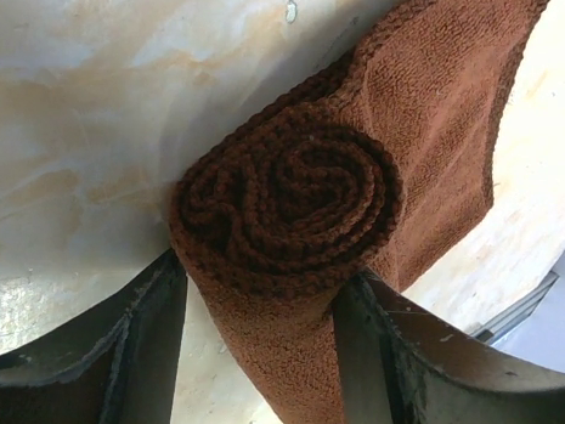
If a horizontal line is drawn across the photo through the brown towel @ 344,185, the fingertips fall below it.
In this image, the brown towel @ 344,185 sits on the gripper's right.
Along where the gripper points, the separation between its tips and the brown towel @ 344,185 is 0.2 inches.
